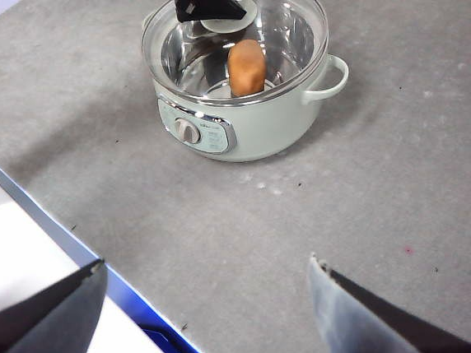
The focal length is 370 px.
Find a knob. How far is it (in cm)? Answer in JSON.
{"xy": [188, 132], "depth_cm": 48.0}
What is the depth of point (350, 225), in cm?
48.4
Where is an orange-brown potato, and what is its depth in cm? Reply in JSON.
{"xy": [246, 61], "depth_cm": 50.7}
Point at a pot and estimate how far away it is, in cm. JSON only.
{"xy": [222, 127], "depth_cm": 45.8}
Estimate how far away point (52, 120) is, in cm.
63.9
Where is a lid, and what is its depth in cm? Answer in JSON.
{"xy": [184, 53], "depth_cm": 55.7}
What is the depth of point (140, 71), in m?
0.674
